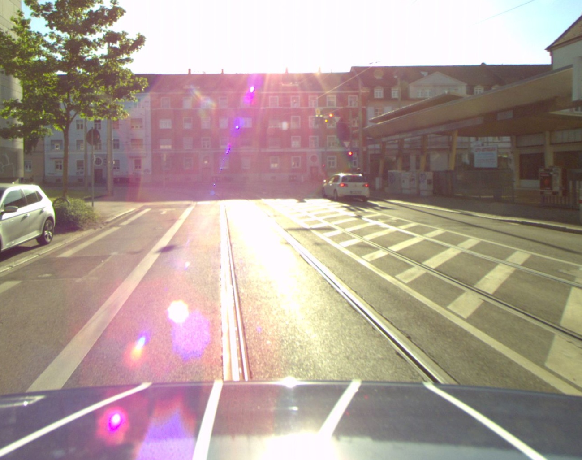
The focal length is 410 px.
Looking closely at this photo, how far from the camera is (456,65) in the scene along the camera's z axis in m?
78.8

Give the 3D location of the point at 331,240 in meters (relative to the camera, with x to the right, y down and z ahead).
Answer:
(0.81, 0.22, 9.98)

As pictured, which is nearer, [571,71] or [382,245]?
[382,245]

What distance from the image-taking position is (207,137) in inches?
2574

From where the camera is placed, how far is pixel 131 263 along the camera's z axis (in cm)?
759

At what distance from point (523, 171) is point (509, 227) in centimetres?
2529

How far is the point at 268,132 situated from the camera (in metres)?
66.6

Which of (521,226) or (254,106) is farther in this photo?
(254,106)

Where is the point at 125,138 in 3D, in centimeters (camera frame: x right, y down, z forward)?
(-2790, -1500, 6274)

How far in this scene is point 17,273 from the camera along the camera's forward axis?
697 cm

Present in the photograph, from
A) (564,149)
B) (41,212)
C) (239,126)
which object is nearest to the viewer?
(41,212)

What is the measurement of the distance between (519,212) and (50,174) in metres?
66.1

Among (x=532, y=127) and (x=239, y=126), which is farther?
(x=239, y=126)

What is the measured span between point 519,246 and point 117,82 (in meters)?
11.2

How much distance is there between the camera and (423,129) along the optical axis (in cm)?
2727

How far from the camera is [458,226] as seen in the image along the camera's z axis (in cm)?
1348

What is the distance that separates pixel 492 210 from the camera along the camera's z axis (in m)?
17.9

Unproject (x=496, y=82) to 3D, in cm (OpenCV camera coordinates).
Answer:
(3356, -2526, 7374)

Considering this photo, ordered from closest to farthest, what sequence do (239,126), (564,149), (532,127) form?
(532,127) < (564,149) < (239,126)

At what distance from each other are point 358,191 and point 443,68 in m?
65.4

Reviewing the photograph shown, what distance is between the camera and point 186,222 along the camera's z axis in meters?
13.6

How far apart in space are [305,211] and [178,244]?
27.0 feet

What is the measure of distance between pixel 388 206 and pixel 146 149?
2089 inches
